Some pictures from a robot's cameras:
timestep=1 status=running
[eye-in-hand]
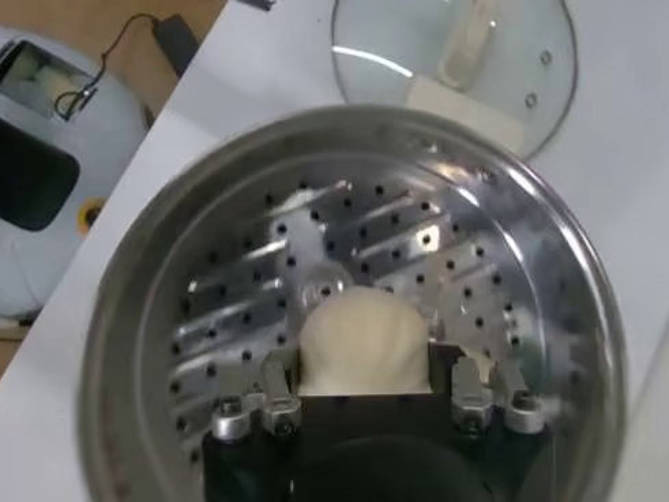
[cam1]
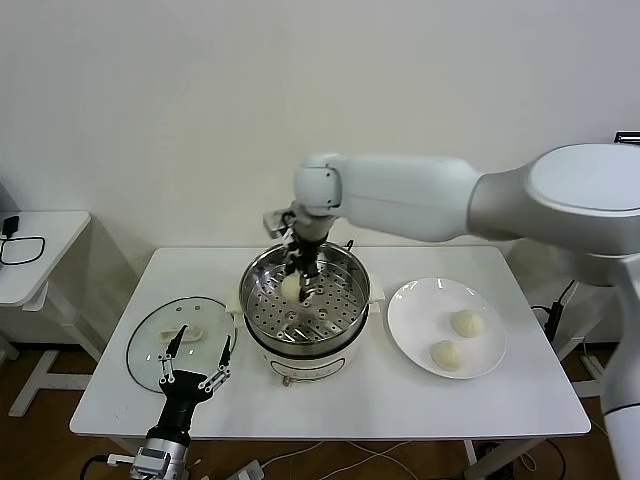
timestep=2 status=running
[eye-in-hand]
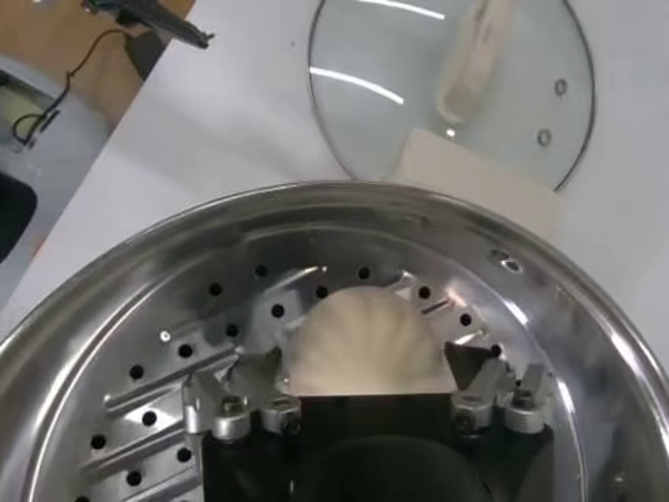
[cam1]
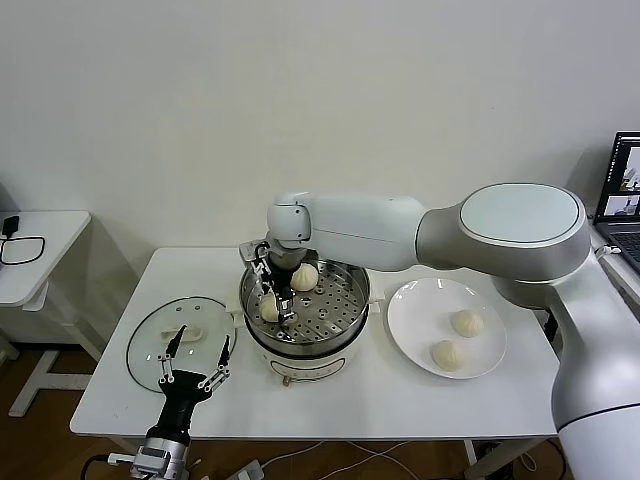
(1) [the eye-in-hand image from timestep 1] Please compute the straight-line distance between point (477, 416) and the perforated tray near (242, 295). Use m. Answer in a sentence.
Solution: As the crow flies, point (477, 416) to the perforated tray near (242, 295) is 0.197 m.
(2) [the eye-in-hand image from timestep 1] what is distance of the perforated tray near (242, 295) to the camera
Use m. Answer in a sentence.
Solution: The camera is separated from the perforated tray near (242, 295) by 0.308 m.
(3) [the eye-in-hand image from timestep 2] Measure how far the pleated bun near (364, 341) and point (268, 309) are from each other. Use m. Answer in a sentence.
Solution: The segment joining the pleated bun near (364, 341) and point (268, 309) has a length of 0.053 m.
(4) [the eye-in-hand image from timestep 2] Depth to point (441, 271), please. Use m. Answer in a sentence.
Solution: Point (441, 271) is at a depth of 0.242 m.
